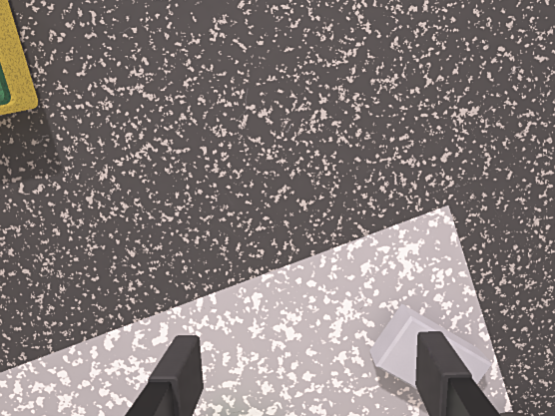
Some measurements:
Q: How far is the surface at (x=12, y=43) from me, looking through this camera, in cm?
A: Approx. 18.3 cm.
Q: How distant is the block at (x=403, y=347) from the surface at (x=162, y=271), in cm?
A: Approx. 13.1 cm.
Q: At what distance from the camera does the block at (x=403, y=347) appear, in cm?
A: Approx. 18.9 cm.
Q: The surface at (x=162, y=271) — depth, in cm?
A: Approx. 20.7 cm.
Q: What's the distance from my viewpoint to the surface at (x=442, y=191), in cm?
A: Approx. 19.5 cm.
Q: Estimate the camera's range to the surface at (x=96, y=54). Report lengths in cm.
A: Approx. 19.0 cm.
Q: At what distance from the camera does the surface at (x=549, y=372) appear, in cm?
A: Approx. 20.9 cm.
